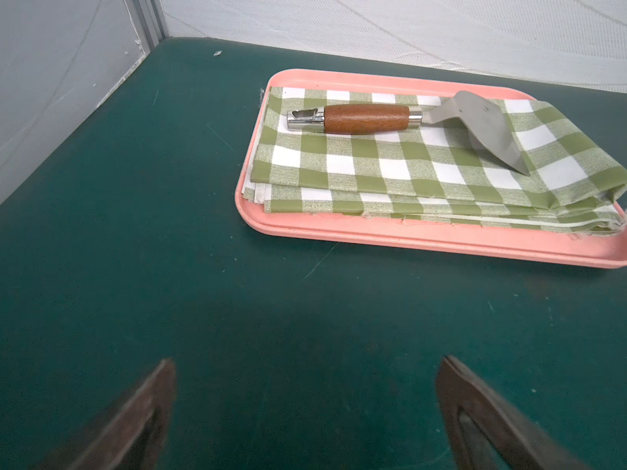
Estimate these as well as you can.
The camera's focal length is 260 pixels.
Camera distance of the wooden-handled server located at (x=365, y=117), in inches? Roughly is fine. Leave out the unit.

9

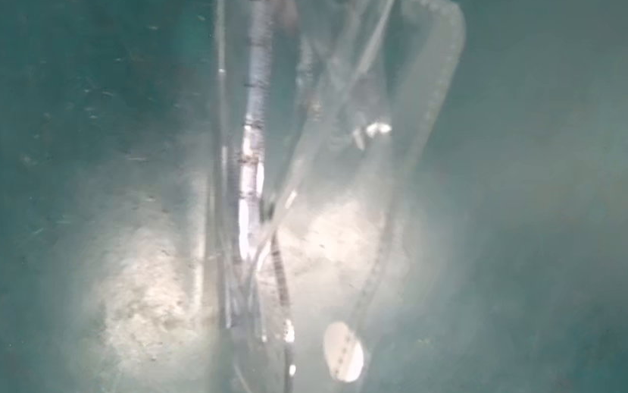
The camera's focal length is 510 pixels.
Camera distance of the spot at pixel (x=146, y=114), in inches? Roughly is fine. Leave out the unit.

7

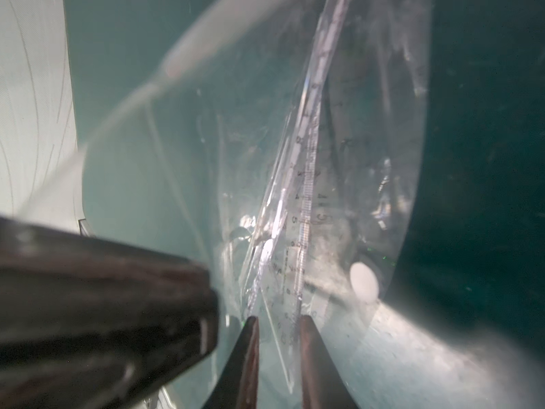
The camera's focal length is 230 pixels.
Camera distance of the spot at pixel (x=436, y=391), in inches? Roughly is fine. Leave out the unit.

4

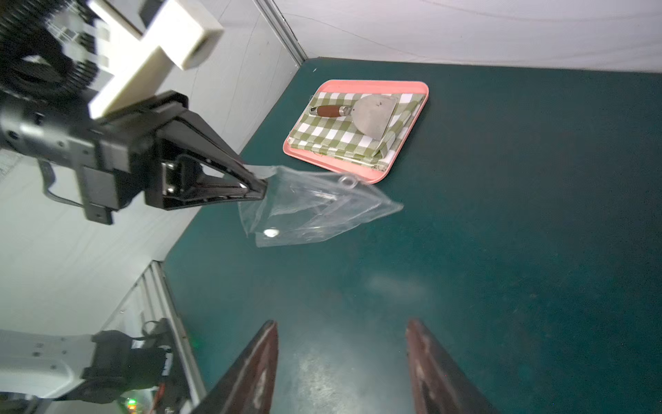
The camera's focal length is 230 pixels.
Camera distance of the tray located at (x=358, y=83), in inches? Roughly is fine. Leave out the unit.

22

